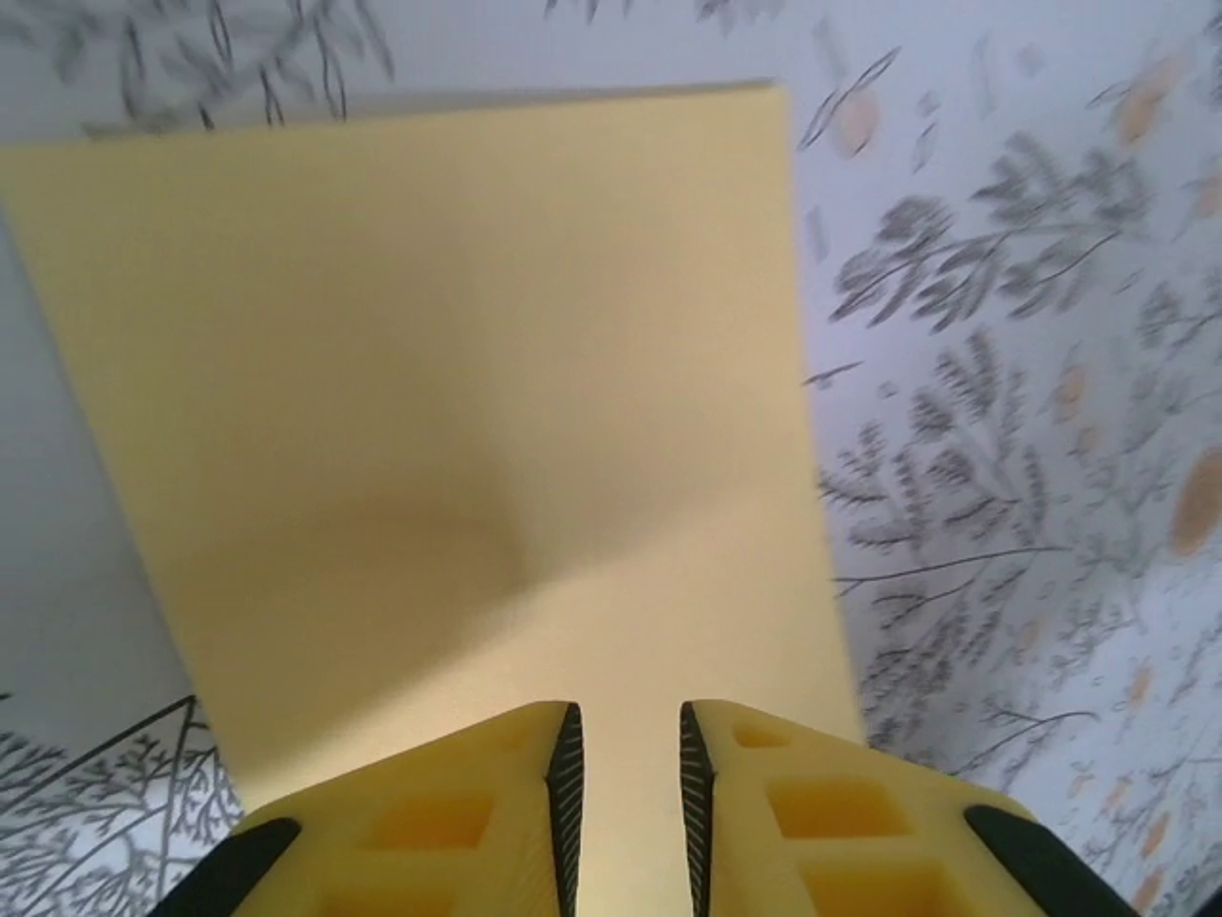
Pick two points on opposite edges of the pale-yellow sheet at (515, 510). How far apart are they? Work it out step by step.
Actual size ≈ 10.4 cm
Opposite edges: (143, 556), (812, 475)
Size in the image = √((812 - 143)² + (556 - 475)²) = 674 px
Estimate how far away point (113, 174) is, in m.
0.07
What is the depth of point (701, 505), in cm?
12.4
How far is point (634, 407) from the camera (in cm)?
11.1
